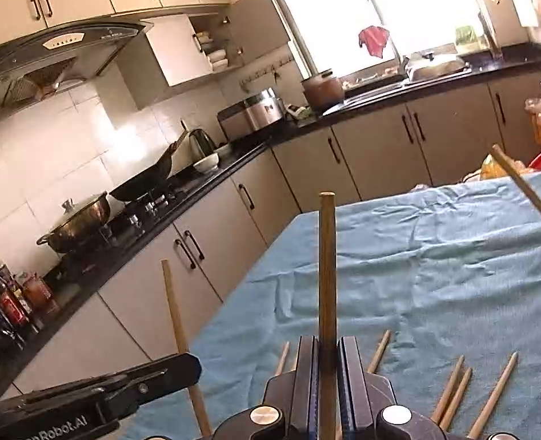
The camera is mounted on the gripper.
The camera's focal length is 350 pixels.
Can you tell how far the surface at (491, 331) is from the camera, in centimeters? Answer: approx. 26.4 cm
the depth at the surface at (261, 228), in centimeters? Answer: approx. 161.5 cm
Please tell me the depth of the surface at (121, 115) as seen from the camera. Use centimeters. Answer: approx. 171.6 cm
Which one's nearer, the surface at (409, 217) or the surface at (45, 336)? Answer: the surface at (409, 217)
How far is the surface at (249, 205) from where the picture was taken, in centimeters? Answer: approx. 158.2 cm
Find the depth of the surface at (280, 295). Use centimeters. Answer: approx. 49.2 cm
